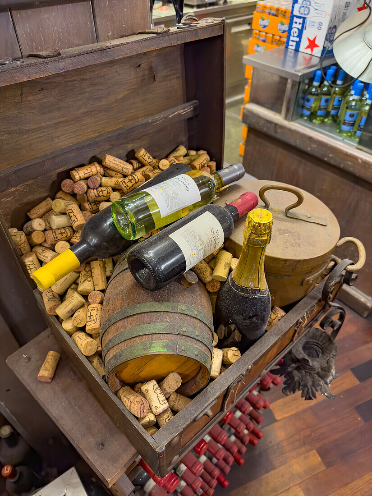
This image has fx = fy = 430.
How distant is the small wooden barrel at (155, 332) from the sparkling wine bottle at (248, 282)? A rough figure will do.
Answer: around 217 mm
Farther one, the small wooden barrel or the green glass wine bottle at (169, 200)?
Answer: the green glass wine bottle
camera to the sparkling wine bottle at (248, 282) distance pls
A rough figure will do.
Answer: around 838 mm
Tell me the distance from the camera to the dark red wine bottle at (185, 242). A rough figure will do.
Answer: around 757 mm
